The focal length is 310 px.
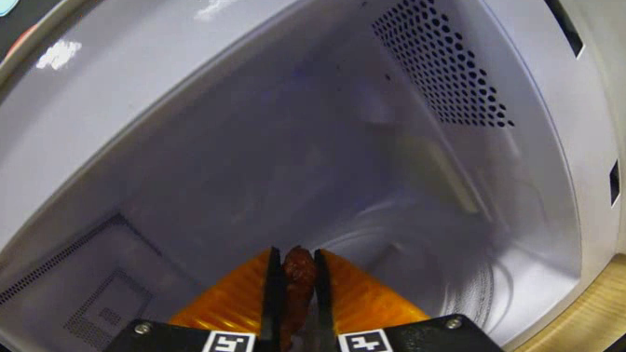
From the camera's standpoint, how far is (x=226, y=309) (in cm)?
9.8

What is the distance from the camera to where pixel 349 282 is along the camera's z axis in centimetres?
12.2

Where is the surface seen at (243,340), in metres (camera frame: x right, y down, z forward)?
(-0.018, 0.054, 0.069)

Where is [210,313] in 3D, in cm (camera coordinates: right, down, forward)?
(-3.6, 6.0, 9.4)

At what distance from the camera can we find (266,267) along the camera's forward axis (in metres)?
0.134

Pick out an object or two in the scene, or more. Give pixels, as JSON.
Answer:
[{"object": "glass turntable", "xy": [486, 286]}]

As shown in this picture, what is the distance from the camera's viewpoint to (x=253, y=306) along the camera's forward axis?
102mm

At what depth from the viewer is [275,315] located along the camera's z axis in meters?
0.097

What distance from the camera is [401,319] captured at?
3.62 inches

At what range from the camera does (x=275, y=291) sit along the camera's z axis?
0.376 ft

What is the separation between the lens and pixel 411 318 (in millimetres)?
92
